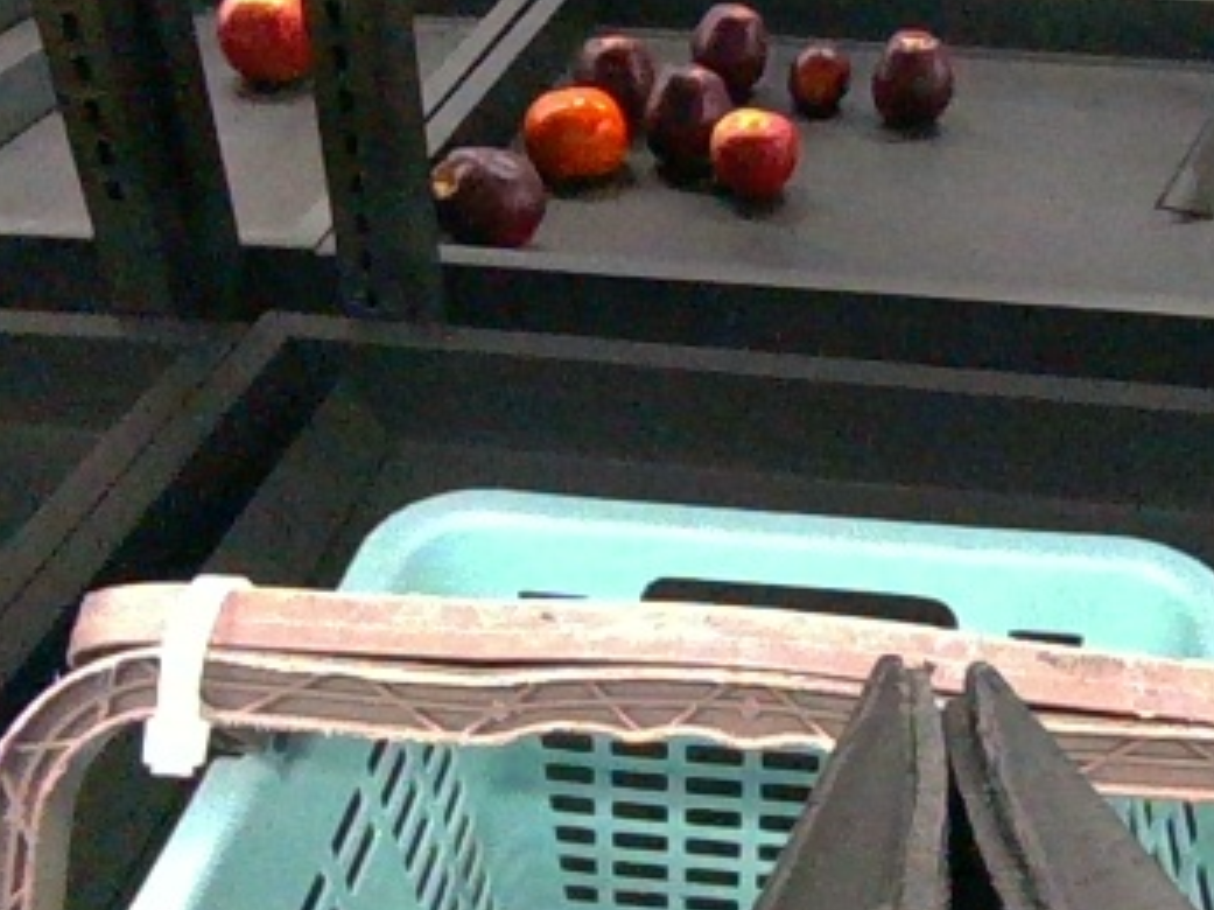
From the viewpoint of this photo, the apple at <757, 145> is one hundred fifteen centimetres away.
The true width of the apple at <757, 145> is seven centimetres.
